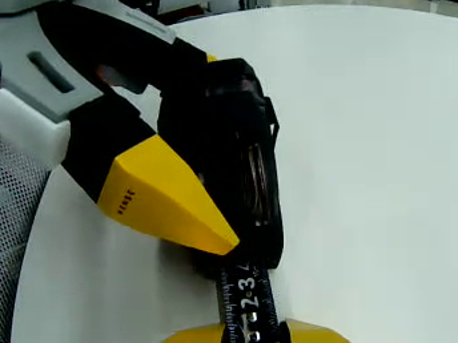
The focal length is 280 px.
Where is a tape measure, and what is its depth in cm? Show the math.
Position in the image: (246, 306)
Edges: (221, 311), (274, 301)
Span in pixels = sqrt((274 - 221)^2 + (311 - 301)^2) = 54 px
True span: about 2.3 cm
Depth = focal length * true span / span in pixels = 280 * 2.3 / 54 = 11.9 cm
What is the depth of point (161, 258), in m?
0.151
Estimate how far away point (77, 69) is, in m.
0.083
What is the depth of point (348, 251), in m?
0.141
